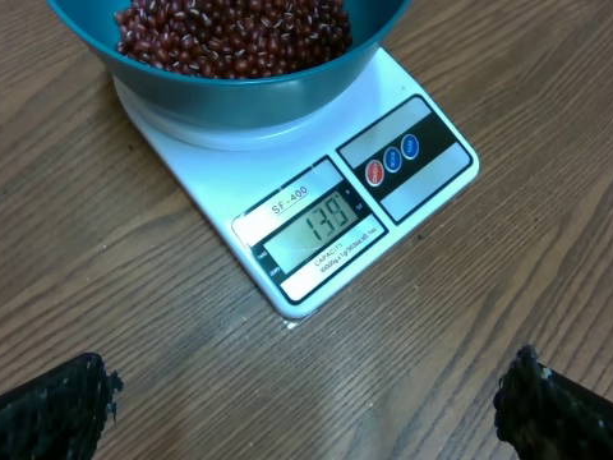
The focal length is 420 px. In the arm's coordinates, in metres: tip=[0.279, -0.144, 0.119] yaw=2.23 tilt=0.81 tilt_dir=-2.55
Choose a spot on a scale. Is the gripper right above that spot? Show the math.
Scale: at (313, 189)
Going straight down, the gripper lands at: (291, 379)
Offset right in the picture ≈ 0.009 m
Offset up in the picture ≈ 0.099 m
Picture right, in the arm's axes = (cos(yaw), sin(yaw)) = (cos(2.23), sin(2.23)) = (-0.612, 0.790)
Picture up, in the arm's axes = (-sin(yaw), cos(yaw)) = (-0.790, -0.612)
Move = offset right × picture right + offset up × picture up = 0.009 × (-0.612, 0.790) + 0.099 × (-0.790, -0.612) = (-0.084, -0.053) m
New position = tip + move = (0.279, -0.144) + (-0.084, -0.053) = (0.195, -0.197) m
Distance to move = √((-0.084)² + (-0.053)²) = 0.099 m
Lined up (within 0.02 m)? 0.099 ≥ 0.02, so no
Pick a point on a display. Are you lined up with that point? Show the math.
Display: at (325, 221)
Going straight down, the gripper lands at: (291, 379)
Offset right in the picture ≈ 0.015 m
Offset up in the picture ≈ 0.082 m
Picture right, in the arm's axes = (cos(yaw), sin(yaw)) = (cos(2.23), sin(2.23)) = (-0.612, 0.790)
Picture up, in the arm's axes = (-sin(yaw), cos(yaw)) = (-0.790, -0.612)
Move = offset right × picture right + offset up × picture up = 0.015 × (-0.612, 0.790) + 0.082 × (-0.790, -0.612) = (-0.074, -0.038) m
New position = tip + move = (0.279, -0.144) + (-0.074, -0.038) = (0.205, -0.182) m
Distance to move = √((-0.074)² + (-0.038)²) = 0.083 m
Lined up (within 0.02 m)? 0.083 ≥ 0.02, so no
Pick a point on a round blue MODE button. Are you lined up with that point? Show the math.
Round blue MODE button: at (409, 141)
Going straight down, the gripper lands at: (291, 379)
Offset right in the picture ≈ 0.065 m
Offset up in the picture ≈ 0.134 m
Picture right, in the arm's axes = (cos(yaw), sin(yaw)) = (cos(2.23), sin(2.23)) = (-0.612, 0.790)
Picture up, in the arm's axes = (-sin(yaw), cos(yaw)) = (-0.790, -0.612)
Move = offset right × picture right + offset up × picture up = 0.065 × (-0.612, 0.790) + 0.134 × (-0.790, -0.612) = (-0.146, -0.031) m
New position = tip + move = (0.279, -0.144) + (-0.146, -0.031) = (0.133, -0.175) m
Distance to move = √((-0.146)² + (-0.031)²) = 0.149 m
Lined up (within 0.02 m)? 0.149 ≥ 0.02, so no
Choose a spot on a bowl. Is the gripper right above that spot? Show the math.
Bowl: at (258, 102)
Going straight down, the gripper lands at: (291, 379)
Offset right in the picture ≈ -0.020 m
Offset up in the picture ≈ 0.107 m
Picture right, in the arm's axes = (cos(yaw), sin(yaw)) = (cos(2.23), sin(2.23)) = (-0.612, 0.790)
Picture up, in the arm's axes = (-sin(yaw), cos(yaw)) = (-0.790, -0.612)
Move = offset right × picture right + offset up × picture up = -0.020 × (-0.612, 0.790) + 0.107 × (-0.790, -0.612) = (-0.072, -0.081) m
New position = tip + move = (0.279, -0.144) + (-0.072, -0.081) = (0.207, -0.225) m
Distance to move = √((-0.072)² + (-0.081)²) = 0.108 m
Lined up (within 0.02 m)? 0.108 ≥ 0.02, so no
